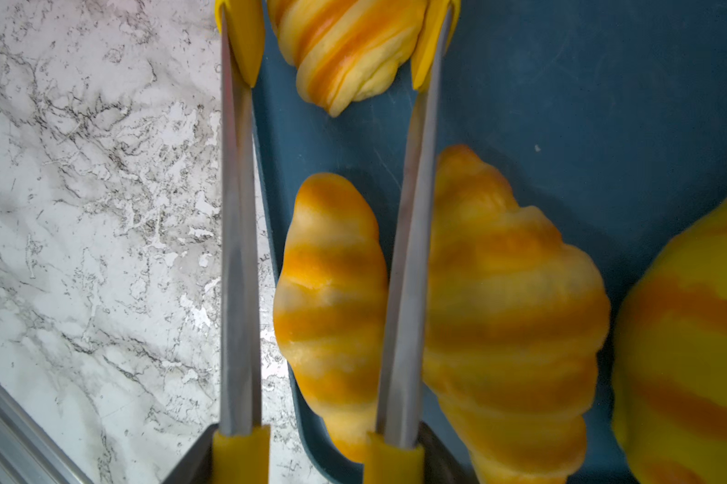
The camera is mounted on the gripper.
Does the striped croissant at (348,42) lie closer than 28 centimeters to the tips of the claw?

yes

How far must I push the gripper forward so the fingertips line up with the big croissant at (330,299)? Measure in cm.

approx. 5.3 centimeters

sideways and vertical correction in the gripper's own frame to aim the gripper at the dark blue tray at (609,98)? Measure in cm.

13.1 centimeters to the right; 8.9 centimeters up

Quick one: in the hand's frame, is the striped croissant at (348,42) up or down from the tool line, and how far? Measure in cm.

10.9 centimeters up

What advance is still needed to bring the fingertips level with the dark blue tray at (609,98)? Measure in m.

approx. 0.096 meters

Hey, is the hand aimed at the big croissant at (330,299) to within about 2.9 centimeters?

yes

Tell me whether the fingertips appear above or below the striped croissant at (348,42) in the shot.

below

